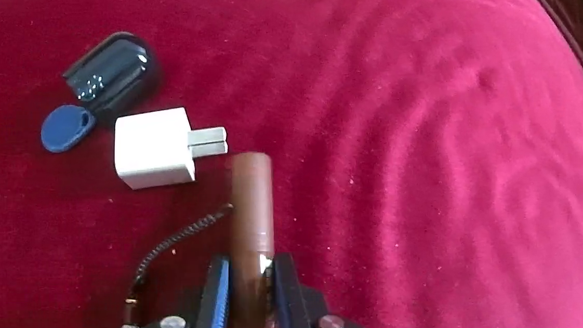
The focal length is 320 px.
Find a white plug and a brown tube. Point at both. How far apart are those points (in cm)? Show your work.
White plug: at (157, 146), depth ~ 11.9 cm
Brown tube: at (252, 219), depth ~ 11.6 cm
Difference in the image plane ~ 4.6 cm
Depth difference = 11.9 - 11.6 = 0.3 cm
Total distance = sqrt(difference in the image plane**2 + depth difference**2) = sqrt(4.6**2 + 0.3**2) = 4.6 cm
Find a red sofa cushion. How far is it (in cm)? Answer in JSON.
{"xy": [454, 193], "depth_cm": 14.6}
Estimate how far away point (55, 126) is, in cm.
14.6
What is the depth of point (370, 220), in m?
0.139
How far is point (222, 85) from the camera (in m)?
0.159
